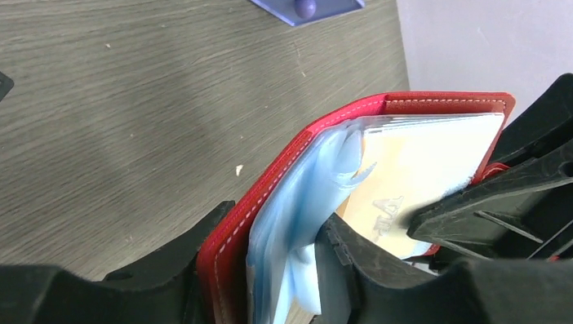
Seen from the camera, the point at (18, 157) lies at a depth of 16.4 cm.
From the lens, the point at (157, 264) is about 8.0 cm away.
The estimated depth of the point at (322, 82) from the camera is 41.1 cm.
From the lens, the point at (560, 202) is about 18.2 cm away.
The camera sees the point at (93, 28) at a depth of 19.5 cm.
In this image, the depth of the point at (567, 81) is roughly 18.8 cm.
